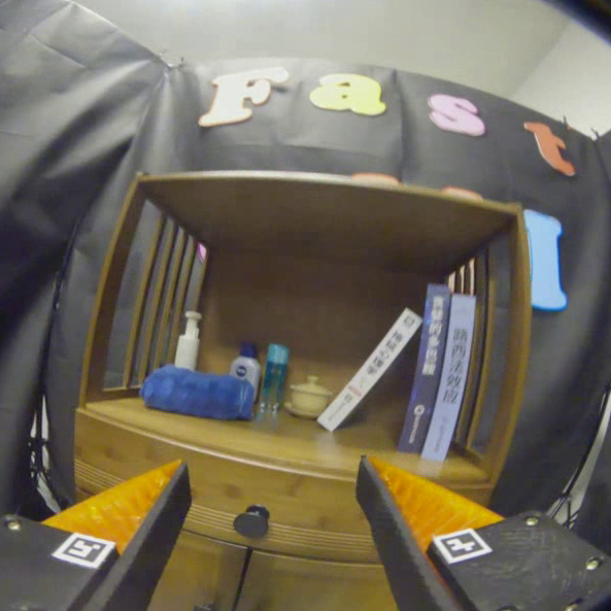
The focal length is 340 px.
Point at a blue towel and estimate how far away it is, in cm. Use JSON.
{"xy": [179, 391], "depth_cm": 46.6}
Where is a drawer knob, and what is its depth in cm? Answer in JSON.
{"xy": [252, 521], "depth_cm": 30.0}
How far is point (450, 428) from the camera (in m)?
0.381
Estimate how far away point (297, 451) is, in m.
0.388
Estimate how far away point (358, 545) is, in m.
0.308
